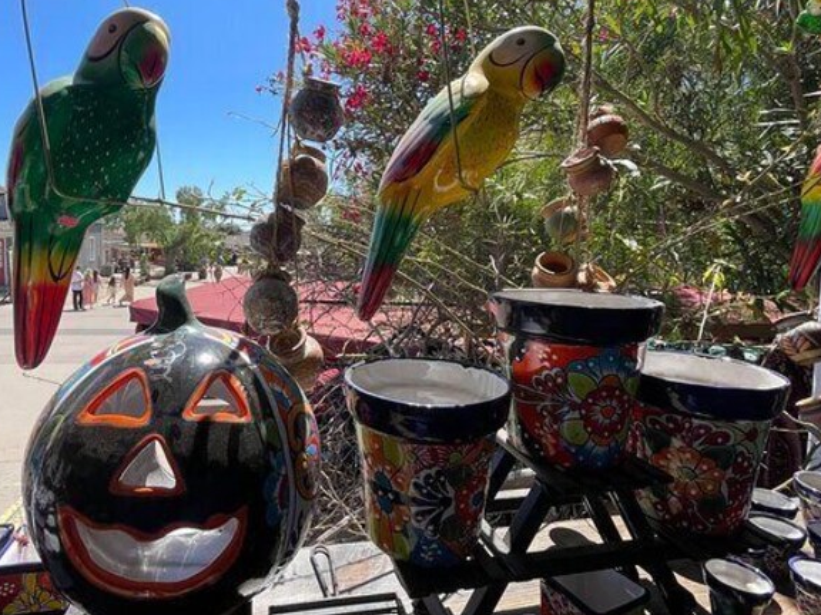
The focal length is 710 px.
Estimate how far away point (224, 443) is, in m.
0.565
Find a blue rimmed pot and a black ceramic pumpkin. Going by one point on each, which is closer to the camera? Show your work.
Blue rimmed pot: at (425, 453), depth ≈ 63.4 cm
Black ceramic pumpkin: at (170, 473), depth ≈ 57.0 cm
Comparison: 57.0 < 63.4
Answer: black ceramic pumpkin
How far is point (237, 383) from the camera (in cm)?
60.3
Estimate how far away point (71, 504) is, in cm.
55.9
